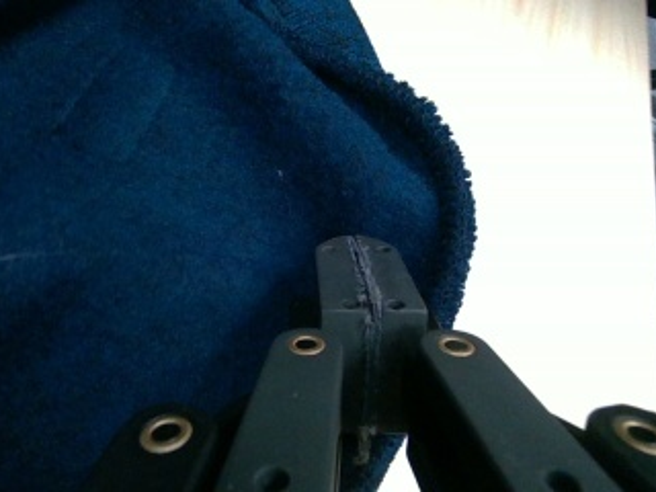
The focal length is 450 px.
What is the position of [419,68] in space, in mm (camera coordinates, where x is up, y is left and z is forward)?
(63, -32, 158)

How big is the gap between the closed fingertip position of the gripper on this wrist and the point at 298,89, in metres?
0.05

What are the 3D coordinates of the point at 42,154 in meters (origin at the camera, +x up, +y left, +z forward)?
(0.019, 0.060, 0.091)

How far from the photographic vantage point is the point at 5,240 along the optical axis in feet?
0.27

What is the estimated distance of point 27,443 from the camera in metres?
0.08

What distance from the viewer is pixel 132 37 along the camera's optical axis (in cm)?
10.8

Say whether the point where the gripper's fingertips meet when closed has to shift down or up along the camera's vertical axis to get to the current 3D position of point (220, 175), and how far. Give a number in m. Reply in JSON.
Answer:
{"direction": "up", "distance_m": 0.024}

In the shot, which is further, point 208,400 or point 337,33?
point 337,33

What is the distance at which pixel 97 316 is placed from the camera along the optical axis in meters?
0.09

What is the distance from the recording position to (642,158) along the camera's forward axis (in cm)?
17.7

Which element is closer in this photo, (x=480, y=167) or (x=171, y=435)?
(x=171, y=435)

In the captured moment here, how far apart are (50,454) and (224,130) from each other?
7.8 centimetres

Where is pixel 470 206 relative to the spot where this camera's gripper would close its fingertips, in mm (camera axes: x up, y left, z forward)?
(18, -31, 3)

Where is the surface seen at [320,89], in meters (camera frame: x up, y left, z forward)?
(0.042, 0.002, 0.119)

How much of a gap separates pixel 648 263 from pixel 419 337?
0.12 metres

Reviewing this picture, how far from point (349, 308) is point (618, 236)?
0.13 meters

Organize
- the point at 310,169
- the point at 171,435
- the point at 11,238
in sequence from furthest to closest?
the point at 310,169
the point at 11,238
the point at 171,435

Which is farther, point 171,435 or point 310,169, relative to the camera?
point 310,169

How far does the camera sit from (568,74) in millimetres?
182

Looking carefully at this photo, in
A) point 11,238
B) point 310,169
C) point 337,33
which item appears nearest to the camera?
point 11,238

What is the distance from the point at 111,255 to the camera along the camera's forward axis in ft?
0.29

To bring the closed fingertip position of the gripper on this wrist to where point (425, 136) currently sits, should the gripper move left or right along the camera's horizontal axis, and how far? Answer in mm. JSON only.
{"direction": "right", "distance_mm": 21}

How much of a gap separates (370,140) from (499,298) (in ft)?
0.20

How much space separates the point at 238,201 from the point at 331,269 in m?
0.03

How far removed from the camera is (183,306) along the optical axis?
0.302 feet

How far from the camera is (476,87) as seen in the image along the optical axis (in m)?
0.16
